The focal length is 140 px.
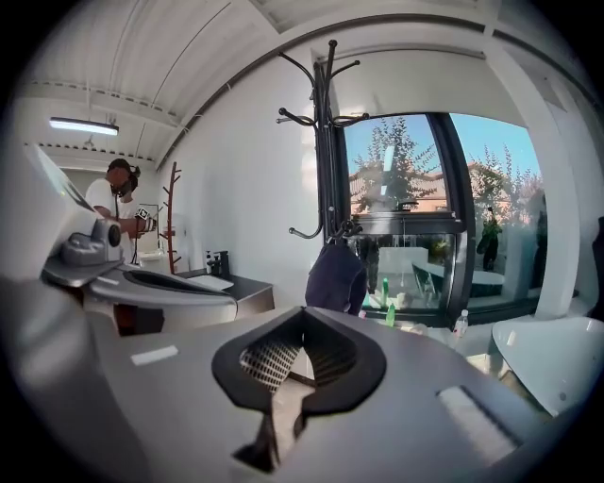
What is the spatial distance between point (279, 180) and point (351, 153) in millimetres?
508

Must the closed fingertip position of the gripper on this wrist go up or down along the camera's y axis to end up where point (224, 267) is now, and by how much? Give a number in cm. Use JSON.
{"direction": "down", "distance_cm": 14.1}

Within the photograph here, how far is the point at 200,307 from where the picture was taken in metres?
0.085

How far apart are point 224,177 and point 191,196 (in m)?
0.664

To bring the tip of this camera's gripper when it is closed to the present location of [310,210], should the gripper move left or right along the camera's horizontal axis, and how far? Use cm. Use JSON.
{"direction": "right", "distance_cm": 3.9}

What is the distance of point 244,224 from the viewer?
85.5 cm

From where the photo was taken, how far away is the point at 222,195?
96.8cm

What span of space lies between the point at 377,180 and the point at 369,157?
16.6 cm

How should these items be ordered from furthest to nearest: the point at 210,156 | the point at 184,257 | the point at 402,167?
the point at 184,257 → the point at 210,156 → the point at 402,167

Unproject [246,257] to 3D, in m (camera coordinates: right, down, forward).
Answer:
(-0.361, 0.111, 0.857)

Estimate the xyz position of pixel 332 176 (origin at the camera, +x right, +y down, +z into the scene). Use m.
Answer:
(0.074, -0.163, 0.349)

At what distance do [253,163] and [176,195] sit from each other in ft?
5.302

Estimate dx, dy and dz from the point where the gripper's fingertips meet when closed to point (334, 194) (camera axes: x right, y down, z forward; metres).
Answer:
(0.085, -0.168, 0.245)

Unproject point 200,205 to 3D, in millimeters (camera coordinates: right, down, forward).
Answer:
(-967, -321, 1142)

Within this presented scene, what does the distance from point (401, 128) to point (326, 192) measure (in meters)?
0.869

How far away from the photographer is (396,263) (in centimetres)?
78.9

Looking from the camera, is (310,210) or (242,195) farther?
(242,195)

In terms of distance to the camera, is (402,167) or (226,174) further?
(226,174)

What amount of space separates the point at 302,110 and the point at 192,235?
56.82 inches

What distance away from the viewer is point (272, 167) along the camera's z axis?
746 millimetres

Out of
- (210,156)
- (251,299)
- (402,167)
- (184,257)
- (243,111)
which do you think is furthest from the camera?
(184,257)

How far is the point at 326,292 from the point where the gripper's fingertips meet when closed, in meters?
0.156

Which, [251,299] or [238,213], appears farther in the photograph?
[238,213]

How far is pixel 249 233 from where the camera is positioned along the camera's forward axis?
0.838 metres

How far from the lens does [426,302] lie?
0.712 m

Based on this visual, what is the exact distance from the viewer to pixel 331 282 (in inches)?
9.41

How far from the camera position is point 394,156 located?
709 millimetres
